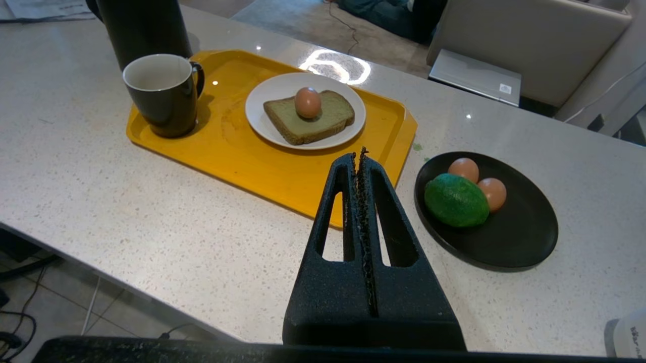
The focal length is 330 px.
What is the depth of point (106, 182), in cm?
44.0
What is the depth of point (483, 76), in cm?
176.8
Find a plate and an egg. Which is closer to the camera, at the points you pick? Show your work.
Plate: pixel (281, 87), depth ≈ 58.5 cm
Egg: pixel (308, 97), depth ≈ 51.0 cm
Comparison: 51.0 < 58.5
Answer: egg
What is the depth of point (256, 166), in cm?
48.3
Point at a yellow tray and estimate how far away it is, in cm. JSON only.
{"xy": [281, 173], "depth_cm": 47.9}
